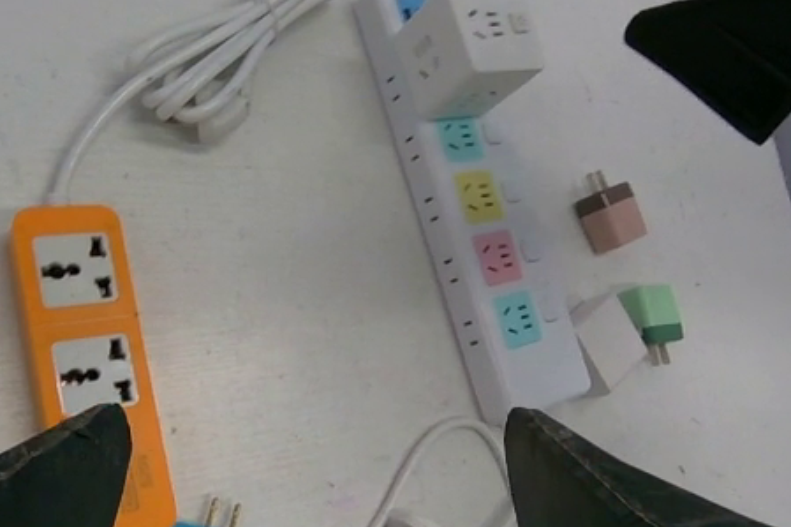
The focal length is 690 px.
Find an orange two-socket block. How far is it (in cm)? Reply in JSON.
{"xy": [67, 249], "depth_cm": 31.8}
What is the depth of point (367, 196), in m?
0.445
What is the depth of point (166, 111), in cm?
35.6
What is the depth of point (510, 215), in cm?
46.1
